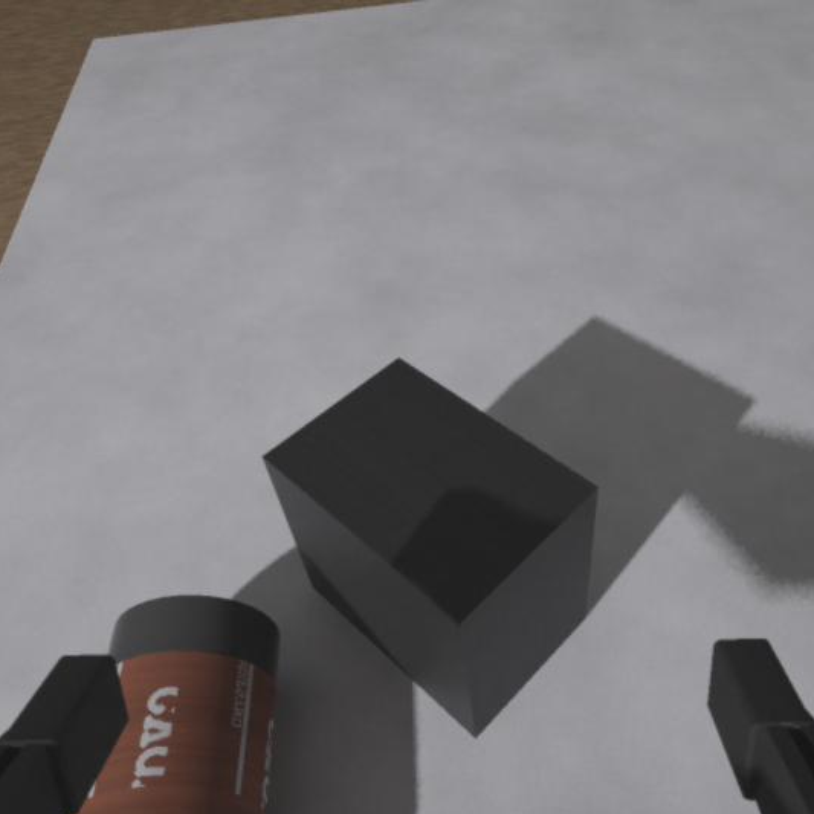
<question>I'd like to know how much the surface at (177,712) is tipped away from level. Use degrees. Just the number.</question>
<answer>17</answer>
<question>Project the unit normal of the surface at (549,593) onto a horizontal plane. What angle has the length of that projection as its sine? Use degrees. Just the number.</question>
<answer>90</answer>
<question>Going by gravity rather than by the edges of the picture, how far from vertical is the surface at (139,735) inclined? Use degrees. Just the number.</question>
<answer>86</answer>
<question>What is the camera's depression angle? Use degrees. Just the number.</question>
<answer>46</answer>
